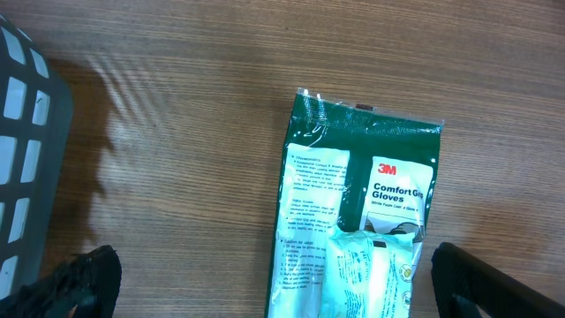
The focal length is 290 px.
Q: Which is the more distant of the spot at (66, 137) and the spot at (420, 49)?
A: The spot at (420, 49).
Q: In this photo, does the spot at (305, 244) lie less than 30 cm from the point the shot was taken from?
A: Yes.
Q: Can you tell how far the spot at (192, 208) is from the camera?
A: 23.6 cm.
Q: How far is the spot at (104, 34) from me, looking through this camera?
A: 23.4 cm.
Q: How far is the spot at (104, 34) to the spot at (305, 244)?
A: 23.7 cm.
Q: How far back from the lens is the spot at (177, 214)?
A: 23.4 cm.
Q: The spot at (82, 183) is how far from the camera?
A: 22.7 cm.
